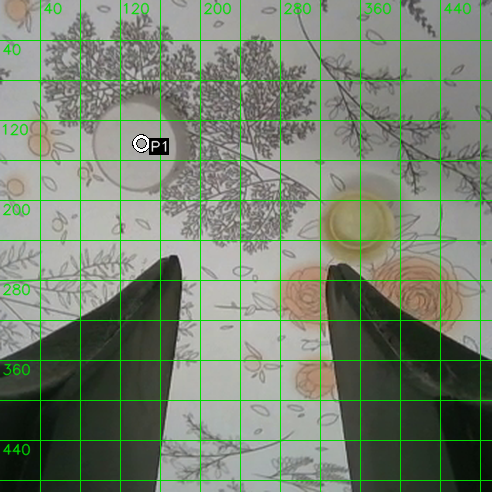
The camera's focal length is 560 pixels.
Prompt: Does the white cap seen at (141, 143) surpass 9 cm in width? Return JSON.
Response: {"value": false}

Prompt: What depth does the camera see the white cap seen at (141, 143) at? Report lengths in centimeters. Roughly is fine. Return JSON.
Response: {"value_cm": 23}

